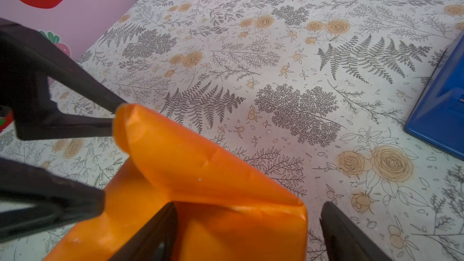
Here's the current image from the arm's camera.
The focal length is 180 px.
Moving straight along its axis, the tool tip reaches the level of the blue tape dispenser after 8 centimetres.
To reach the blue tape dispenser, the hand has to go right.
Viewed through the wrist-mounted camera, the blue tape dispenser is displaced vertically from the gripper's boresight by 1 centimetre up.
